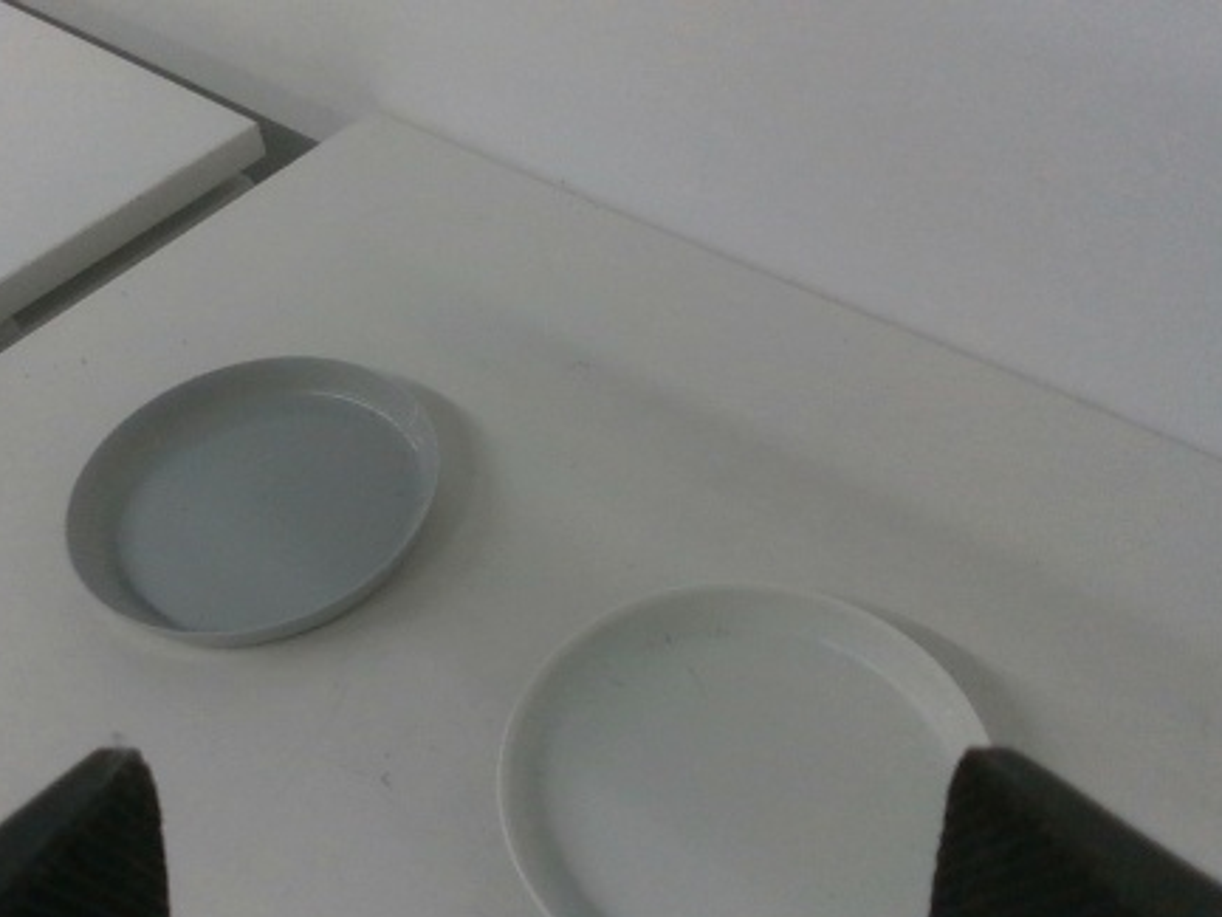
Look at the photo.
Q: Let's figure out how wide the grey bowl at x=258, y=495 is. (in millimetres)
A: 181 millimetres
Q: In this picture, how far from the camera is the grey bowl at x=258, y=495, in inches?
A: 24.7 inches
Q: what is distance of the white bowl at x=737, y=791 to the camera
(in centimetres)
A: 49.4 centimetres
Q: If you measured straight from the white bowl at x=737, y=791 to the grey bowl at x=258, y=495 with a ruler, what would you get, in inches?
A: 10.8 inches
